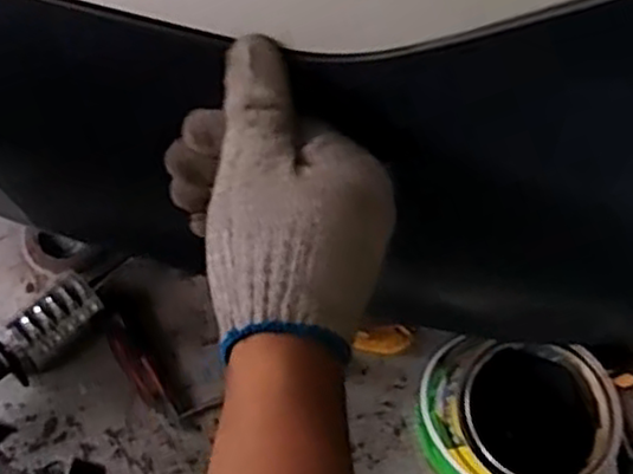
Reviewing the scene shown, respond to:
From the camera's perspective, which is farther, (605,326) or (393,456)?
(393,456)

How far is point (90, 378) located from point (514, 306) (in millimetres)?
526

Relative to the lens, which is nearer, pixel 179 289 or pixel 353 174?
pixel 353 174

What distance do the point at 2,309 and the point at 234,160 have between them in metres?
0.661

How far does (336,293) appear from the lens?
0.349m

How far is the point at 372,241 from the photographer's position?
1.211 feet

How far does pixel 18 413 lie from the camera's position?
884mm

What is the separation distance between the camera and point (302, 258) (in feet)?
1.130

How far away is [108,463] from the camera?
889 mm

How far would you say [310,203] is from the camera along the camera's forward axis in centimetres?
34.6

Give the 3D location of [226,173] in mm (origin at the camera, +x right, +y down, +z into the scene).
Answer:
(-40, -28, 358)

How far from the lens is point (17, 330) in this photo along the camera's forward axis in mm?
861

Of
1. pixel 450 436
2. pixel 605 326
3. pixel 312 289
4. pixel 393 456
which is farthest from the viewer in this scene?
pixel 393 456

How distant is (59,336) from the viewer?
87.5 cm

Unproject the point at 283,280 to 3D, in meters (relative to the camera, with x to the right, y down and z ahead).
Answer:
(-0.014, 0.018, 0.342)

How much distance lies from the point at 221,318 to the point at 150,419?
0.602m

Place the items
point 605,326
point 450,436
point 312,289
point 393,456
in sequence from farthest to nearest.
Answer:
point 393,456 > point 450,436 > point 605,326 > point 312,289

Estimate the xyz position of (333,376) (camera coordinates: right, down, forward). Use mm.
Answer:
(6, 58, 345)

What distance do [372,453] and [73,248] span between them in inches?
16.46

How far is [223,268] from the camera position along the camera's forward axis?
0.351 metres

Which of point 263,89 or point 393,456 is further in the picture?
point 393,456

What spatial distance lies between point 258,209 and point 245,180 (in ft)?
0.048

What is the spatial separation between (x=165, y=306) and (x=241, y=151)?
2.070 feet
